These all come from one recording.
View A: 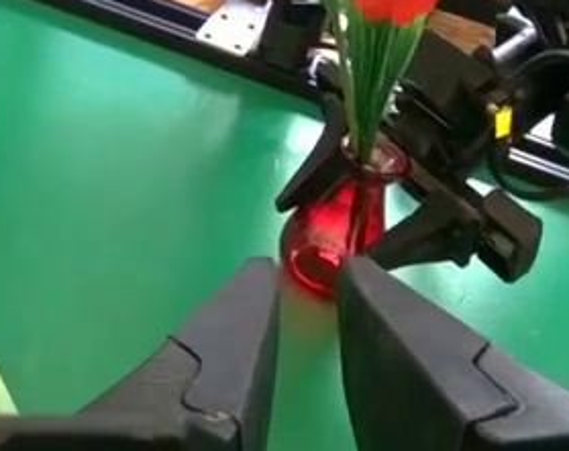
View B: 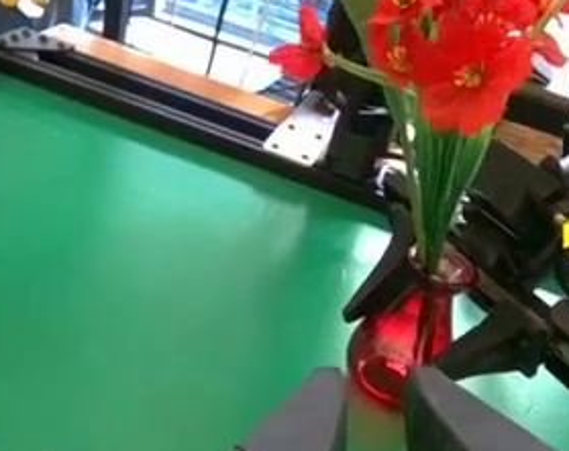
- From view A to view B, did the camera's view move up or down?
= up
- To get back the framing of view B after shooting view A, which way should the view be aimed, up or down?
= up
